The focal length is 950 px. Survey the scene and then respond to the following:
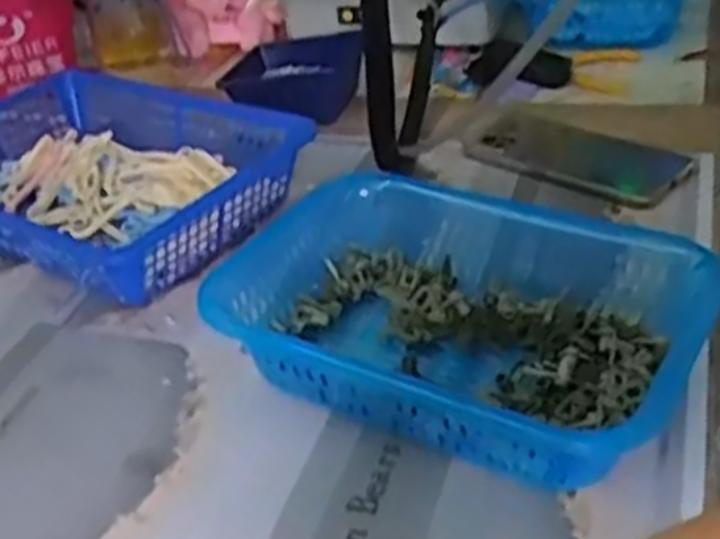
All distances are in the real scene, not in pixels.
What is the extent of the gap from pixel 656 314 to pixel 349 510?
8.20 inches

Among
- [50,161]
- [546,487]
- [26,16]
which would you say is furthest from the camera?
[26,16]

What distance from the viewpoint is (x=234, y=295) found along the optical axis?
53.8 cm

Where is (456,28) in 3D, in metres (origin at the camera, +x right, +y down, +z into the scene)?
(0.091, -0.230, 0.911)

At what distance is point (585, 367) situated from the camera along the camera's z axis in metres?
0.518

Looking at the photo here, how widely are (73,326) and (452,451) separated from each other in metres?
0.269

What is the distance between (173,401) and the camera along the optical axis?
1.782 feet

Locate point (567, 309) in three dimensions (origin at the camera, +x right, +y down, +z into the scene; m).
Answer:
(0.118, 0.023, 0.547)

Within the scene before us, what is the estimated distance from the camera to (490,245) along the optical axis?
590mm

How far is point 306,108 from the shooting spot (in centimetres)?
81.0

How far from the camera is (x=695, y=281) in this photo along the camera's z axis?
1.745 ft

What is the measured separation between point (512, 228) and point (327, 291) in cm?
12.0

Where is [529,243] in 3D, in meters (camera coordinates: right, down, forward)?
(0.102, -0.015, 0.578)

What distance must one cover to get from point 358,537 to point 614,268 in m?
0.220

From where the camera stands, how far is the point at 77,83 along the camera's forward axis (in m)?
0.806

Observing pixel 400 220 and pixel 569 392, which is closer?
pixel 569 392

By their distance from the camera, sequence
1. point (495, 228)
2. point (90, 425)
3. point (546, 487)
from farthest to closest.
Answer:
1. point (495, 228)
2. point (90, 425)
3. point (546, 487)

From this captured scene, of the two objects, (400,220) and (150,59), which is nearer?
(400,220)

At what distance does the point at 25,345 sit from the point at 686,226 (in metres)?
0.445

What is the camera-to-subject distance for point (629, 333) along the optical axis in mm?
515

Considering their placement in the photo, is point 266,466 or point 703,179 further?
point 703,179

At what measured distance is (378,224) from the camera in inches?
23.88

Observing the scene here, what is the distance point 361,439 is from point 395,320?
0.088 metres
